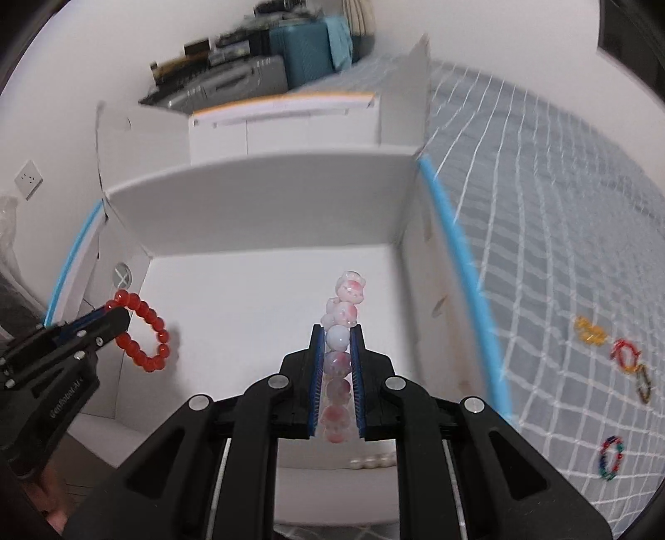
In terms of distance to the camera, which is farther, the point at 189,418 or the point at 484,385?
the point at 484,385

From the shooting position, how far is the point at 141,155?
0.787ft

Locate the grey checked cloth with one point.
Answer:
[561,208]

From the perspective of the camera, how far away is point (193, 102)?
46.5 cm

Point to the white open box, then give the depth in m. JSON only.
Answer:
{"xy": [258, 208], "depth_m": 0.230}

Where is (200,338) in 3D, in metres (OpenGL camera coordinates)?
(-0.140, -0.068, -0.223)

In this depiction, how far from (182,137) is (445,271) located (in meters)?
0.455

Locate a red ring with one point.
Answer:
[626,353]

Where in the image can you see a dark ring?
[644,384]

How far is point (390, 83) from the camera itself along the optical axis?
0.913 ft

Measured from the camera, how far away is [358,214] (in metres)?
0.241

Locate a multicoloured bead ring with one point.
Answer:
[611,457]

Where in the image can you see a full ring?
(144, 332)

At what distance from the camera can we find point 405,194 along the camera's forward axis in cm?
22.0

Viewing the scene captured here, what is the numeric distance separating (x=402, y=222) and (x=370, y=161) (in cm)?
7.7

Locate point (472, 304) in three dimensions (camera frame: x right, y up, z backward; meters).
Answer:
(0.066, -0.017, -0.115)

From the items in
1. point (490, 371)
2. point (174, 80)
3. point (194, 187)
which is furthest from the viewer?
point (174, 80)

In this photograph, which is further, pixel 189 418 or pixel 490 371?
pixel 490 371

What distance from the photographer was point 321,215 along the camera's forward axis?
0.792 feet

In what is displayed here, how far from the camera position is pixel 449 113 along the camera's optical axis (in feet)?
1.786

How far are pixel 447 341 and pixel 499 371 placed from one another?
5.3 centimetres

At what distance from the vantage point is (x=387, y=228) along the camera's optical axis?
257 millimetres

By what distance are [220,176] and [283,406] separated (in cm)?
19.9
